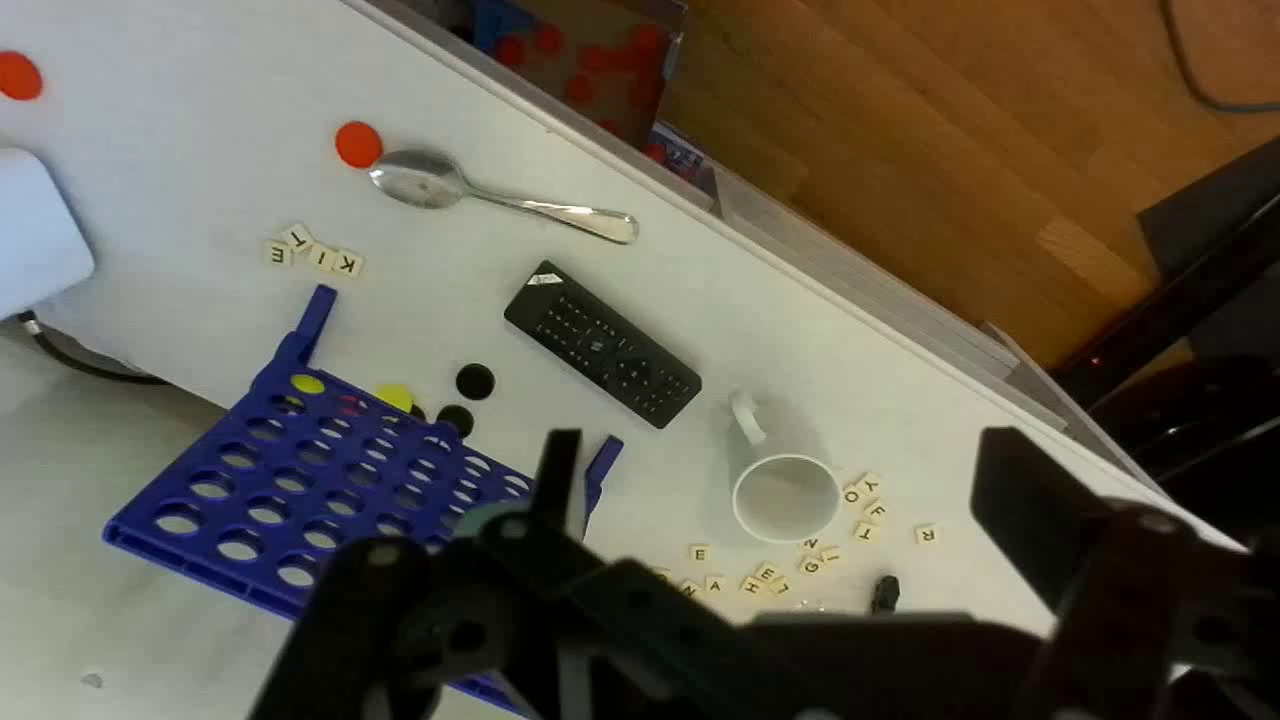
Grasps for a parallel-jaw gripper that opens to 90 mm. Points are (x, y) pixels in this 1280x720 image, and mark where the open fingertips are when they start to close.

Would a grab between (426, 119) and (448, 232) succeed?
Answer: Yes

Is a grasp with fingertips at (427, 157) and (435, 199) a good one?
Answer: No

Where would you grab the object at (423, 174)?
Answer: [[428, 134], [446, 218]]

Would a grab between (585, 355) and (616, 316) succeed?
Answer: No

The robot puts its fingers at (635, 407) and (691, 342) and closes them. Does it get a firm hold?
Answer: No

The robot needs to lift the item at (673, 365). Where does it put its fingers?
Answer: [[576, 380], [640, 301]]

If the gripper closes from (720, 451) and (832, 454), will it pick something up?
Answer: Yes

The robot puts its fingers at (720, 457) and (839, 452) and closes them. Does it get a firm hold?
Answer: Yes

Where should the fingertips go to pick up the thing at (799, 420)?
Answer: [[722, 463], [840, 465]]

